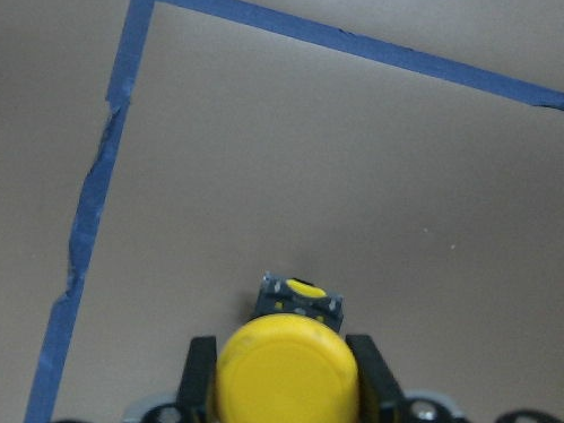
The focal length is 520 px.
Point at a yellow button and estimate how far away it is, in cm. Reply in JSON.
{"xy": [287, 381], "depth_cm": 13.8}
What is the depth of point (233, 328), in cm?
21.7
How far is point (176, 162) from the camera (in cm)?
21.8
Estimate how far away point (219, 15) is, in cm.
22.5
